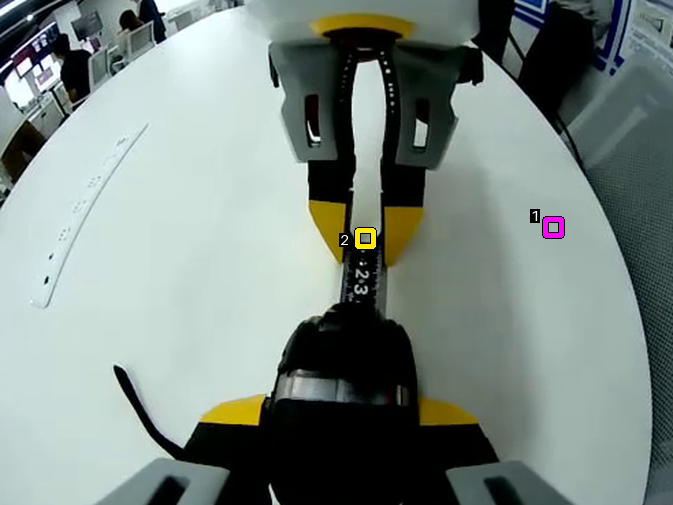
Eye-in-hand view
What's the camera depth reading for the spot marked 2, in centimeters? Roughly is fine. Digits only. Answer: 20
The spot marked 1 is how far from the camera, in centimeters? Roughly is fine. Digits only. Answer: 19
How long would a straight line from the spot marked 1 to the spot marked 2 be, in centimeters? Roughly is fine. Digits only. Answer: 16
